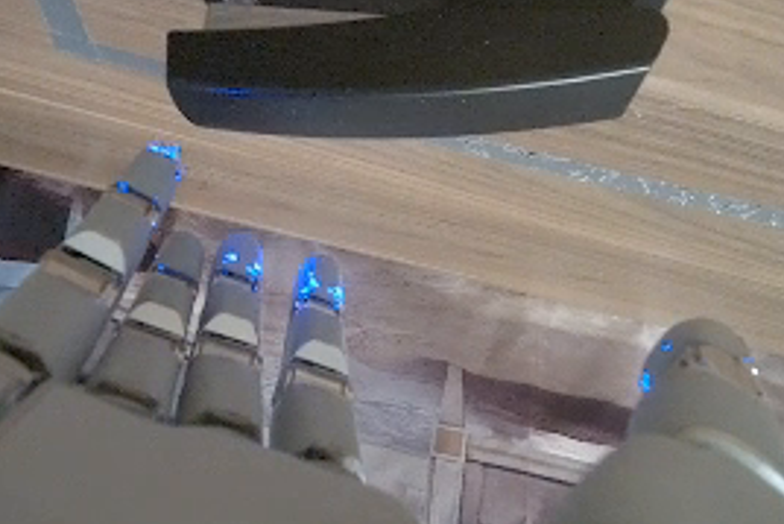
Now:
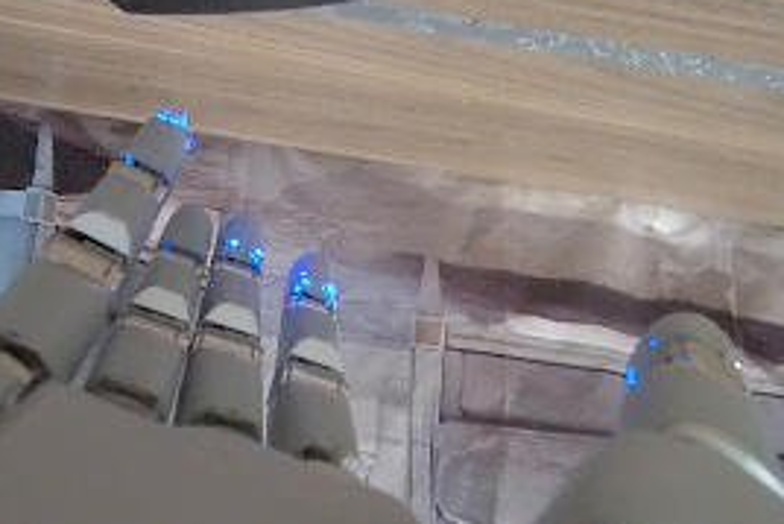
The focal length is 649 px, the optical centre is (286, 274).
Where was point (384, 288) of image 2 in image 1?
[407, 393]
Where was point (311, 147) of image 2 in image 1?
[340, 245]
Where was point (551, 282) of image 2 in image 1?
[574, 400]
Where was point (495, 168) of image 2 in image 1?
[522, 281]
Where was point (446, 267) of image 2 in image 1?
[469, 377]
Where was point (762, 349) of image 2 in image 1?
hidden
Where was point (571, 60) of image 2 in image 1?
[619, 194]
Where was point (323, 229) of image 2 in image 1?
[346, 327]
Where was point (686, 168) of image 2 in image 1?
[713, 299]
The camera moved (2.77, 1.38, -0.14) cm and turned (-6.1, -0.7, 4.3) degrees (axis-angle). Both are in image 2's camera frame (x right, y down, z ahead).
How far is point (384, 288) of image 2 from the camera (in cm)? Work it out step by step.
Same point in image 1: (407, 393)
Lens distortion: small, but non-square pixels can throw off triangulation
Depth by eye ≈ 54.6 cm
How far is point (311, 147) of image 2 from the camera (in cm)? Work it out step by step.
Same point in image 1: (340, 245)
Lens distortion: small, but non-square pixels can throw off triangulation
Depth by eye ≈ 56.1 cm
